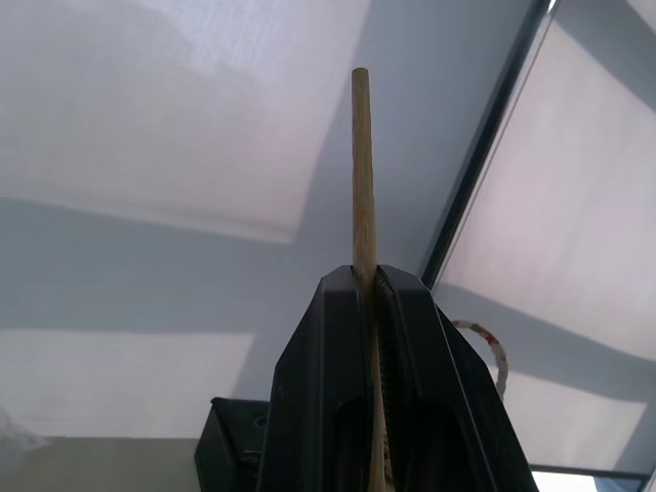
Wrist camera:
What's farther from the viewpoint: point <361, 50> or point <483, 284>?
Point <483, 284>.

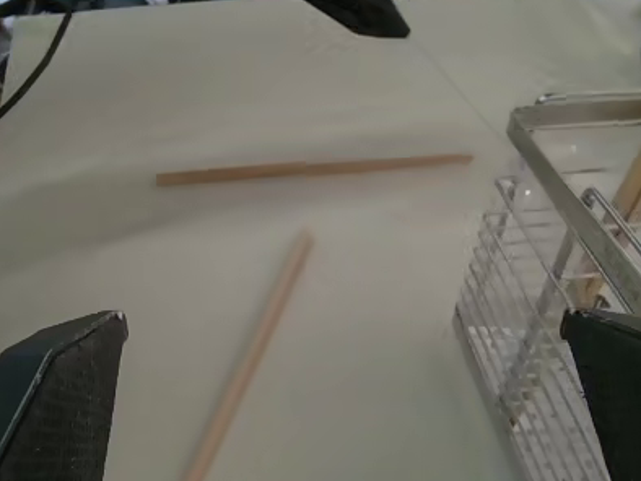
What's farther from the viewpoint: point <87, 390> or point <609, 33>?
Point <609, 33>.

